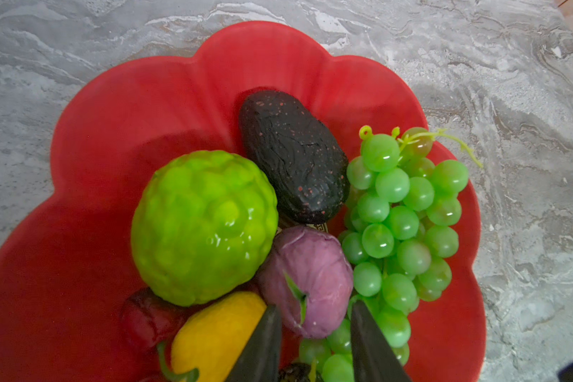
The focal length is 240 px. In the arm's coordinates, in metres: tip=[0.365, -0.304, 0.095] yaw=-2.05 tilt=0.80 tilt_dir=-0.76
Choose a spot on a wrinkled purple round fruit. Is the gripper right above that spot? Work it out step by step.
Wrinkled purple round fruit: pixel (310, 276)
Where the gripper would land: (299, 306)
Offset right in the picture ≈ 0.006 m
Offset up in the picture ≈ 0.012 m
Picture right, in the arm's axes = (cos(yaw), sin(yaw)) = (cos(-2.05), sin(-2.05)) = (-0.461, -0.887)
Picture up, in the arm's axes = (-sin(yaw), cos(yaw)) = (0.887, -0.461)
Move = offset right × picture right + offset up × picture up = 0.006 × (-0.461, -0.887) + 0.012 × (0.887, -0.461) = (0.008, -0.011) m
Goal = tip + move = (0.365, -0.304) + (0.008, -0.011) = (0.373, -0.315) m
Distance to move = √(0.008² + (-0.011)²) = 0.014 m
Lined up (within 0.02 m)? 0.014 < 0.02, so yes
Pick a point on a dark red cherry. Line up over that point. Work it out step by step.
Dark red cherry: pixel (146, 317)
Where the gripper would land: (299, 306)
Offset right in the picture ≈ -0.069 m
Offset up in the picture ≈ -0.003 m
Picture right, in the arm's axes = (cos(yaw), sin(yaw)) = (cos(-2.05), sin(-2.05)) = (-0.461, -0.887)
Picture up, in the arm's axes = (-sin(yaw), cos(yaw)) = (0.887, -0.461)
Move = offset right × picture right + offset up × picture up = -0.069 × (-0.461, -0.887) + (-0.003) × (0.887, -0.461) = (0.029, 0.063) m
Goal = tip + move = (0.365, -0.304) + (0.029, 0.063) = (0.394, -0.241) m
Distance to move = √(0.029² + 0.063²) = 0.069 m
Lined up before the move (within 0.02 m)? 0.069 ≥ 0.02, so no
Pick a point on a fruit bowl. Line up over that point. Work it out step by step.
Fruit bowl: pixel (128, 87)
Where the gripper would land: (299, 306)
Offset right in the picture ≈ -0.091 m
Offset up in the picture ≈ 0.101 m
Picture right, in the arm's axes = (cos(yaw), sin(yaw)) = (cos(-2.05), sin(-2.05)) = (-0.461, -0.887)
Picture up, in the arm's axes = (-sin(yaw), cos(yaw)) = (0.887, -0.461)
Move = offset right × picture right + offset up × picture up = -0.091 × (-0.461, -0.887) + 0.101 × (0.887, -0.461) = (0.132, 0.034) m
Goal = tip + move = (0.365, -0.304) + (0.132, 0.034) = (0.497, -0.270) m
Distance to move = √(0.132² + 0.034²) = 0.136 m
Lined up before the move (within 0.02 m)? 0.136 ≥ 0.02, so no
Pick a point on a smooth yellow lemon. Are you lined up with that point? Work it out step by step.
Smooth yellow lemon: pixel (217, 331)
Where the gripper would land: (299, 306)
Offset right in the picture ≈ -0.037 m
Offset up in the picture ≈ -0.009 m
Picture right, in the arm's axes = (cos(yaw), sin(yaw)) = (cos(-2.05), sin(-2.05)) = (-0.461, -0.887)
Picture up, in the arm's axes = (-sin(yaw), cos(yaw)) = (0.887, -0.461)
Move = offset right × picture right + offset up × picture up = -0.037 × (-0.461, -0.887) + (-0.009) × (0.887, -0.461) = (0.009, 0.037) m
Goal = tip + move = (0.365, -0.304) + (0.009, 0.037) = (0.374, -0.267) m
Distance to move = √(0.009² + 0.037²) = 0.038 m
Lined up (within 0.02 m)? 0.038 ≥ 0.02, so no
